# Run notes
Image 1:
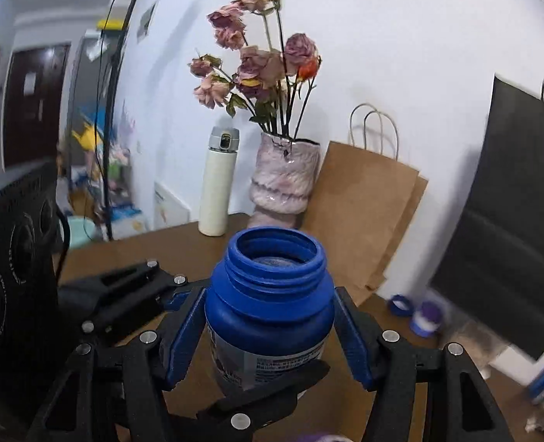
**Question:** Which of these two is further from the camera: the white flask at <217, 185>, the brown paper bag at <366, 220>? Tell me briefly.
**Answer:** It would be the white flask.

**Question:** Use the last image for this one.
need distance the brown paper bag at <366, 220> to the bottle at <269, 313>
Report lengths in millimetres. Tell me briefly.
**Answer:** I get 331 mm.

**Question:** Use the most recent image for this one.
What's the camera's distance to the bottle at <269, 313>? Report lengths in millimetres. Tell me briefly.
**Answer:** I'd estimate 81 mm.

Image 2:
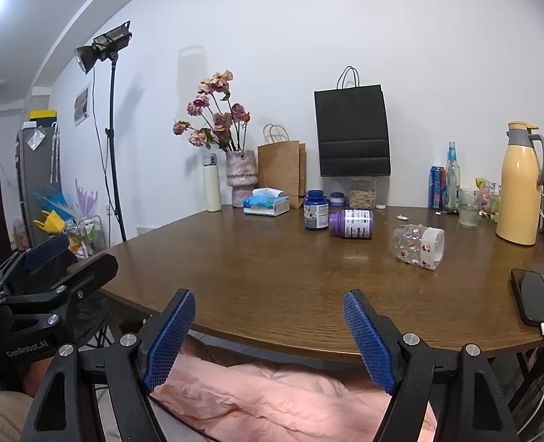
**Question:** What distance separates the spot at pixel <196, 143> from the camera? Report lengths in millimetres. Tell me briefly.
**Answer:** 876 mm from the camera.

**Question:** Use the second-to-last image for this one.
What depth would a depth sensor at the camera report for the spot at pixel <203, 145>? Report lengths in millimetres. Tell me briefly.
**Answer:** Roughly 806 mm.

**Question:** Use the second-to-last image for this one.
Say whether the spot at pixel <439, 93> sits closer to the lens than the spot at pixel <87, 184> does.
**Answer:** Yes

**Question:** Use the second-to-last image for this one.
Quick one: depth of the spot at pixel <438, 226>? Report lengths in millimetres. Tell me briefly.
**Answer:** Maybe 351 mm.

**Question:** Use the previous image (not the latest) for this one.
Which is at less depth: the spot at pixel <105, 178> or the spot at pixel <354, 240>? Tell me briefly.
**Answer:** Looks like the spot at pixel <354, 240>.

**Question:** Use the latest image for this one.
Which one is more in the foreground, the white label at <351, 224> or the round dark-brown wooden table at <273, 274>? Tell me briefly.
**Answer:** The round dark-brown wooden table is closer.

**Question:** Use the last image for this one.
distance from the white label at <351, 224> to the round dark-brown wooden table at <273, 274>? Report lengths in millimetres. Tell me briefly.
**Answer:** 226 mm

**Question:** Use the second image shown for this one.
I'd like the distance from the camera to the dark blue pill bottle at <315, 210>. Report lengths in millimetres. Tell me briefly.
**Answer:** Its depth is about 588 mm.

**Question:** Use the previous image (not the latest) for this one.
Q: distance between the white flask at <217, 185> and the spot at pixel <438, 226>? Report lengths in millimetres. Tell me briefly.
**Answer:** It's about 434 mm.

